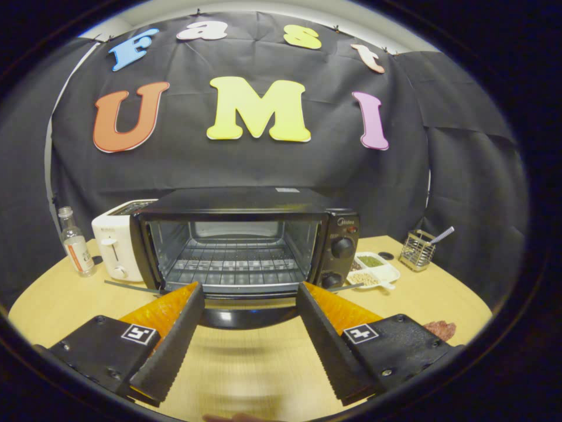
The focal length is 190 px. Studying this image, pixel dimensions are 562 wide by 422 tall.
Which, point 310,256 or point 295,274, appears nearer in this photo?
point 310,256

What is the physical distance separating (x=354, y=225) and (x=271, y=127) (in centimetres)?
48.6

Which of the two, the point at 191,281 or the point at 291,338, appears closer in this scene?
the point at 291,338

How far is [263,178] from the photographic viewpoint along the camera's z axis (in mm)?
603

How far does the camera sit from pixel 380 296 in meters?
0.32

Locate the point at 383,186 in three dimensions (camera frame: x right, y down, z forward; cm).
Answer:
(45.3, -12.0, 73.2)

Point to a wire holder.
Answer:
(416,249)

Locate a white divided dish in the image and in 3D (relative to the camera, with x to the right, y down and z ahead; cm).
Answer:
(375, 271), at (23.9, 16.4, 39.9)

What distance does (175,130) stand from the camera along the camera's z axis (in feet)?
1.60

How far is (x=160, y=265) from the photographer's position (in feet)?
0.80

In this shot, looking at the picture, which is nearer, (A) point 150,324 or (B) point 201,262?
(A) point 150,324

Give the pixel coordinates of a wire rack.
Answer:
[235, 264]

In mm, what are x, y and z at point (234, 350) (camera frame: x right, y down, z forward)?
(-54, 224, 186)

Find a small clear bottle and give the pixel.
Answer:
(76, 243)

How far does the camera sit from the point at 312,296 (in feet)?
0.40

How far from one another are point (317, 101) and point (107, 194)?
87.4cm

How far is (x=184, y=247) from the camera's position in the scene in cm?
37.6

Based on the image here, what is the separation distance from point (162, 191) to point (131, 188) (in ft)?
0.40

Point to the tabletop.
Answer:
(47, 305)

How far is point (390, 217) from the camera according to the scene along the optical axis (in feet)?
2.57

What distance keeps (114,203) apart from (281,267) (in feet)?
1.99

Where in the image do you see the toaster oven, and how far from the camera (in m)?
(246,243), 0.445 m

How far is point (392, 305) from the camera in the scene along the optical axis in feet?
0.94
